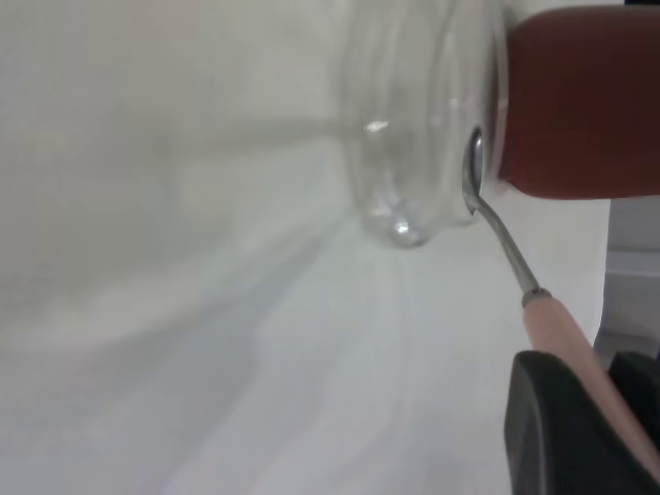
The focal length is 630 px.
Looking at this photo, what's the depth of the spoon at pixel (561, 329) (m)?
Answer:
0.14
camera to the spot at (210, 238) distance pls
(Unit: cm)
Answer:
15
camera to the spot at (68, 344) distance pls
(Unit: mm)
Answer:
115
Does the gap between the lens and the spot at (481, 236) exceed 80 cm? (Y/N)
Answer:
N
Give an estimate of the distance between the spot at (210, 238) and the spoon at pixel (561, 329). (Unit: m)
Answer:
0.08
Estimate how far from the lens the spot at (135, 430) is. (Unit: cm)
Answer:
13
